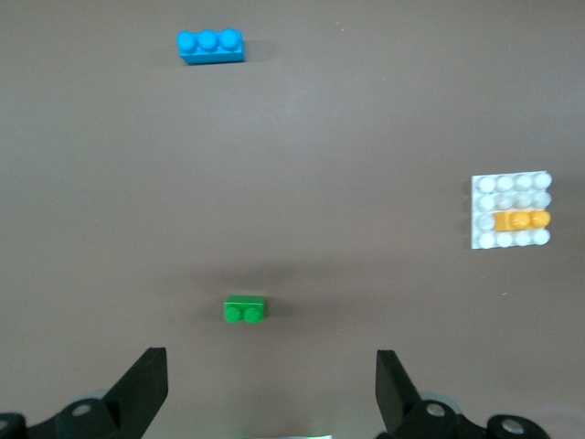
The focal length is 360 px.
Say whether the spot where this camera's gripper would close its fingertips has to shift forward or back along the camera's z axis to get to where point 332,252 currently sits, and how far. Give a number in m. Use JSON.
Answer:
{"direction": "forward", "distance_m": 0.445}

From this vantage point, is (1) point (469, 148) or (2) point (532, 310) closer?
(1) point (469, 148)

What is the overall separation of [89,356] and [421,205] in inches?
25.29

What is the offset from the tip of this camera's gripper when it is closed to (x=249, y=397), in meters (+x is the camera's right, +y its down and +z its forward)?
(-0.073, 0.256, 0.480)

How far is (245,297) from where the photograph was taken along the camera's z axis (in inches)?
23.90

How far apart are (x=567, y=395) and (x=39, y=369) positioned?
38.12 inches

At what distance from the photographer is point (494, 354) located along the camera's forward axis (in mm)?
644

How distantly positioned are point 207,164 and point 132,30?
0.235 meters

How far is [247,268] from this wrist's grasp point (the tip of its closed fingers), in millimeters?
452

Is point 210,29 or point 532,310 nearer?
point 210,29

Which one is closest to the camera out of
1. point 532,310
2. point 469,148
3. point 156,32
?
point 156,32

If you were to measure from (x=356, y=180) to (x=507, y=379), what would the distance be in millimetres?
468

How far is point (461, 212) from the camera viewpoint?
23.95 inches

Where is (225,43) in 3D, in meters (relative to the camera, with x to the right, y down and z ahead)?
(-0.103, -0.264, 0.516)

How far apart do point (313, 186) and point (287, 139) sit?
8.7cm

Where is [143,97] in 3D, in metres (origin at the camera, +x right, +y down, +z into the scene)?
(-0.246, -0.203, 0.567)

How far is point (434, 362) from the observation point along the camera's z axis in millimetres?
643

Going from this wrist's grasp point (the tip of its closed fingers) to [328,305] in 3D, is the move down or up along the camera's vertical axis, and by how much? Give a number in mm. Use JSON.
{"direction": "down", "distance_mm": 81}

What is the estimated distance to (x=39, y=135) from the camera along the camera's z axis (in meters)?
0.571

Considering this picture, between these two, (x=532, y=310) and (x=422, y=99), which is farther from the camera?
(x=532, y=310)

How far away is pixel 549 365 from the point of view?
0.651m

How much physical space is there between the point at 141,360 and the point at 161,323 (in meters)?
0.482

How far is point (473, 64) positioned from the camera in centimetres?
57.5

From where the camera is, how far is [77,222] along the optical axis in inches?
23.32

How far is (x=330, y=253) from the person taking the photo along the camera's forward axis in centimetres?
61.0

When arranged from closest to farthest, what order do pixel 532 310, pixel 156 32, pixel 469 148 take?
pixel 156 32
pixel 469 148
pixel 532 310

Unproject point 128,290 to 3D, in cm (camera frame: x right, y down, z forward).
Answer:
(-28.9, 11.6, 61.1)
